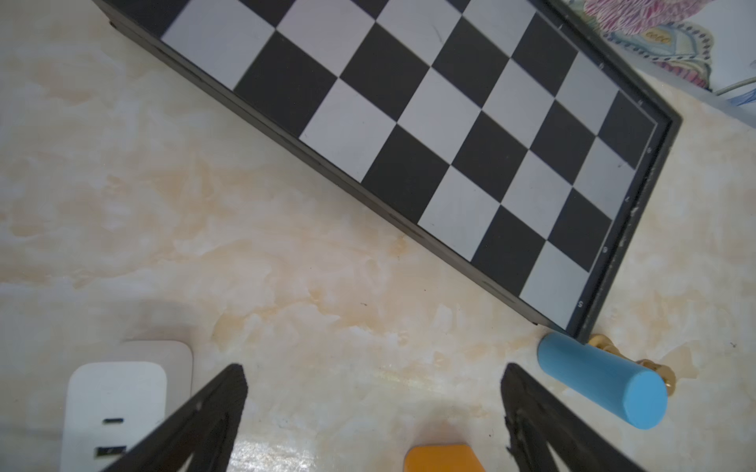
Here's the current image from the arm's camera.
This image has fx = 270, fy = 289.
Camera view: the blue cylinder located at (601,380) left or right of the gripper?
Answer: right
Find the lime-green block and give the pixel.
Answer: no lime-green block in this image
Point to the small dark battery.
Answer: no small dark battery in view
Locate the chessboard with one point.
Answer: (450,122)
